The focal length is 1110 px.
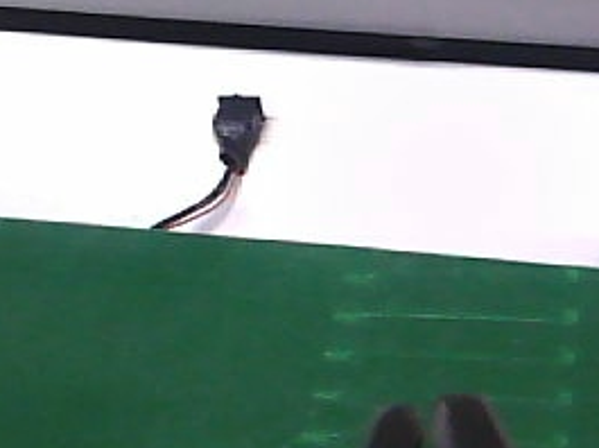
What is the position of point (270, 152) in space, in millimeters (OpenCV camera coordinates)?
(-13, -33, 517)

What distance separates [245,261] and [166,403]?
57mm

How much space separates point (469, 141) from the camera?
1.652 ft

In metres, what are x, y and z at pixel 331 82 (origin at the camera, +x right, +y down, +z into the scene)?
(0.015, -0.069, 0.543)

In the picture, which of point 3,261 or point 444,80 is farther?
point 444,80

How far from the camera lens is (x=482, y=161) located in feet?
1.62

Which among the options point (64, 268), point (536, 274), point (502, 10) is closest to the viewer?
point (536, 274)

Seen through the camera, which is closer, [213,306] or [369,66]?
[213,306]

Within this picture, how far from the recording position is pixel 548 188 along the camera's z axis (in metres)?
0.48

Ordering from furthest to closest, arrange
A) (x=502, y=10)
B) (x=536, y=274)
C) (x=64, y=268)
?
(x=502, y=10), (x=64, y=268), (x=536, y=274)

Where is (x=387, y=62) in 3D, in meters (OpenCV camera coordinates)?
(0.043, -0.080, 0.547)

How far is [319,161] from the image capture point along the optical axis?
508mm

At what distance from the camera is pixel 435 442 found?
0.338 ft

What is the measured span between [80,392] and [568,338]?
154 millimetres

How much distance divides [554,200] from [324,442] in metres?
0.19

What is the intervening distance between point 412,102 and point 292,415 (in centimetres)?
22.3

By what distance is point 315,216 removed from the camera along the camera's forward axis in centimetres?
48.7

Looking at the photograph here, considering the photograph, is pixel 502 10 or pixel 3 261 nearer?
pixel 3 261

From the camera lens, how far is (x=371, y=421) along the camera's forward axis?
33.8cm

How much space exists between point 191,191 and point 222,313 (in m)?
0.14

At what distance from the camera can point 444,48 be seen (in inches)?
21.56

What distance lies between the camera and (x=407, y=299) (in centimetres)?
36.3

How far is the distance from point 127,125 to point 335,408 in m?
0.24
